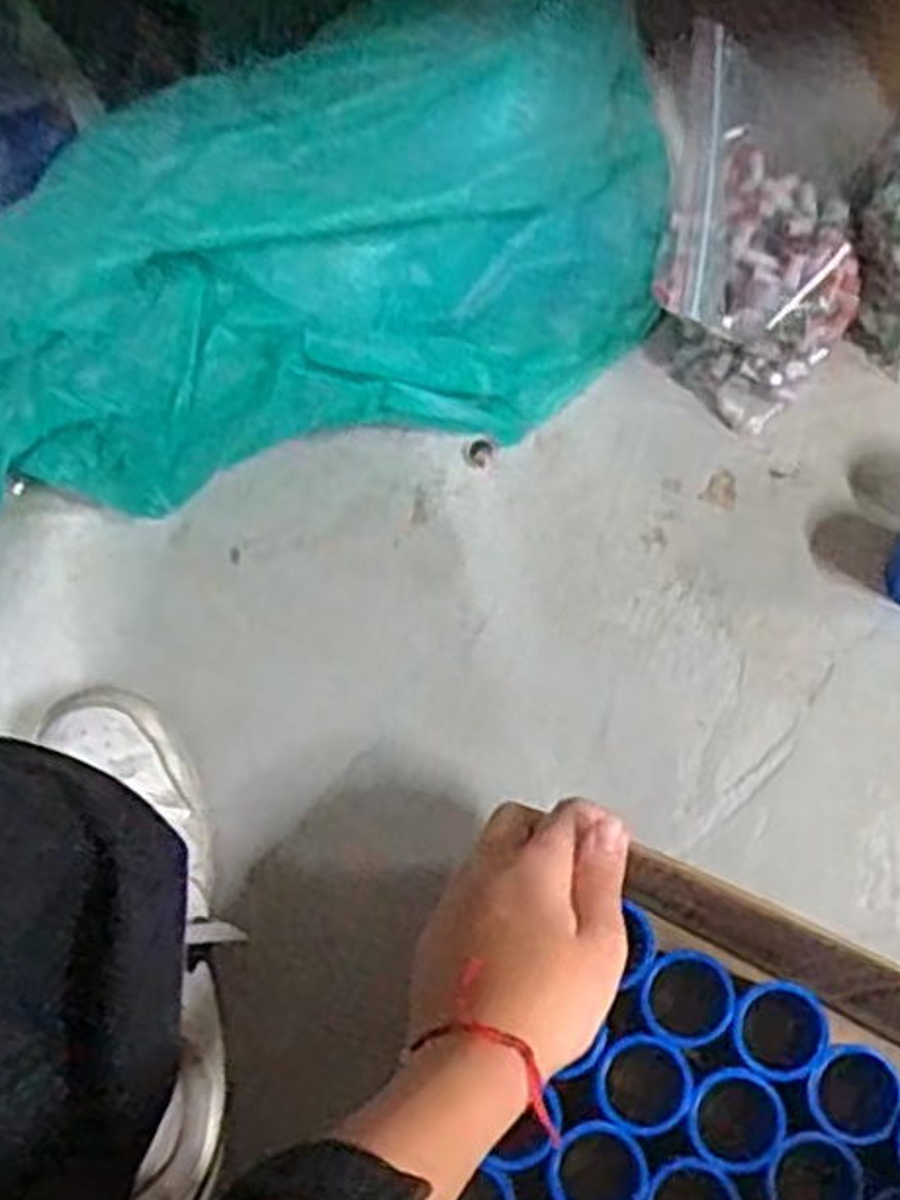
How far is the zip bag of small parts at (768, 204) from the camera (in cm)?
57.7
